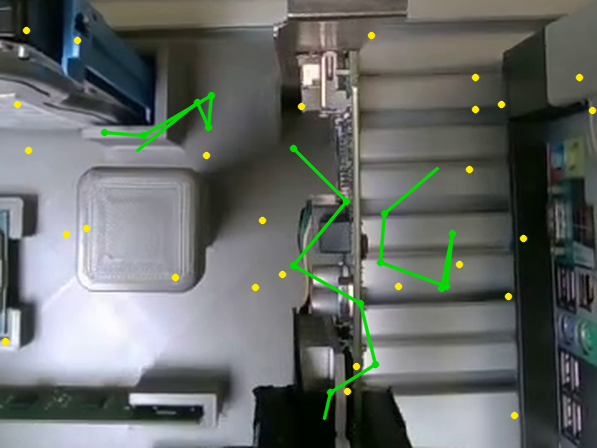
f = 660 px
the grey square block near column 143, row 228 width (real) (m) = 0.028
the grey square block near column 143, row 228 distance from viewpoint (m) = 0.150
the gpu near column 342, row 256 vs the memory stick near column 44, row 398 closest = gpu
